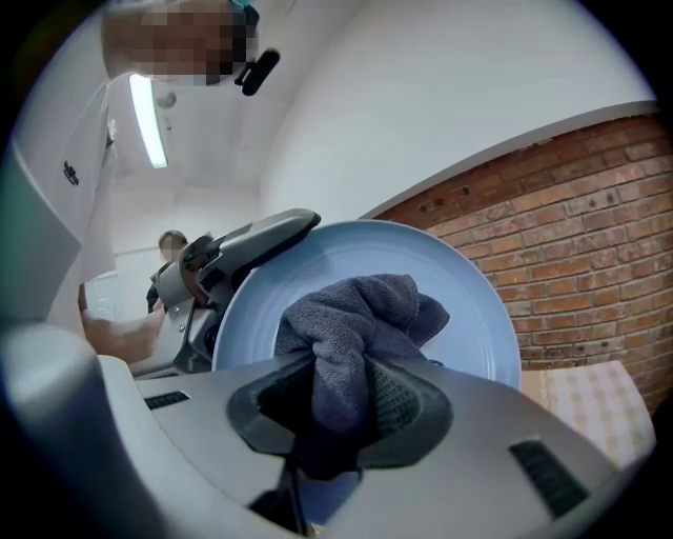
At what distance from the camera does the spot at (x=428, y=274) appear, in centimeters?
Approximately 16.8 centimeters.
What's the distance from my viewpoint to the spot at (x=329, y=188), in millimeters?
It's roughly 1029 millimeters from the lens.
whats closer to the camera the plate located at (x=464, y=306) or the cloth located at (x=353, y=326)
The cloth is closer.
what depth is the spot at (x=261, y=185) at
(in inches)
113.1 inches.
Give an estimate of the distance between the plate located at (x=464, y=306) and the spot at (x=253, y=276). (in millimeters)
Roughly 223 millimeters in a straight line.
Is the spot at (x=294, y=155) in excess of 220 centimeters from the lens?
No
